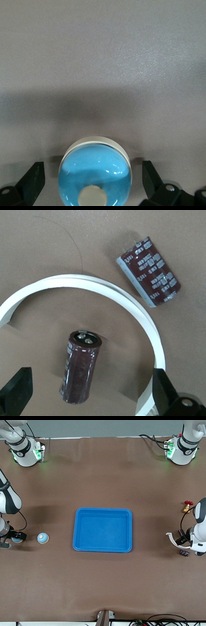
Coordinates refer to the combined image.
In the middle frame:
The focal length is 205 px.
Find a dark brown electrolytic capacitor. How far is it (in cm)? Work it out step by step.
Location: (80, 367)
Endpoints: (69, 402), (87, 330)
Span in the image = √((87 - 69)² + (402 - 330)²) = 74 px
True span ≈ 6.7 cm
Distance from the camera = focal length × true span / span in the image = 205 × 6.7 / 74 = 18.6 cm
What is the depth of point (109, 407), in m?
0.22
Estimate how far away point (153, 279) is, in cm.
14.4
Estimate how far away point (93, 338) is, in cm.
18.7
